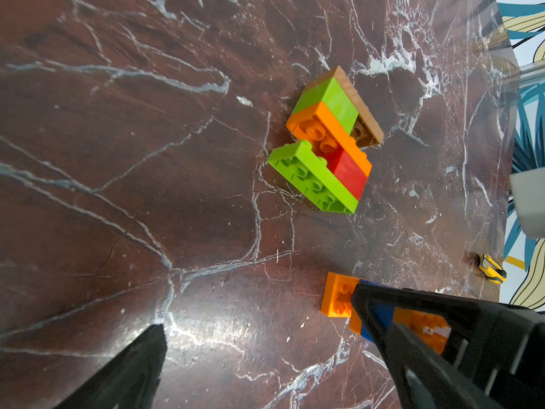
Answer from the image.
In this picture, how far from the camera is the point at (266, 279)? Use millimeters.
Approximately 158 millimeters.
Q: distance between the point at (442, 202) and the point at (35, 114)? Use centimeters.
Approximately 40.8 centimeters.
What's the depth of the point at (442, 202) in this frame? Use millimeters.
Approximately 321 millimeters.
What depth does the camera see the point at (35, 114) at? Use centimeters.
Approximately 9.3 centimeters.
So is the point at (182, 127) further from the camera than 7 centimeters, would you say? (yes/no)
Yes.
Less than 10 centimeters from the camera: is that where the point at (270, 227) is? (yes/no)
No.
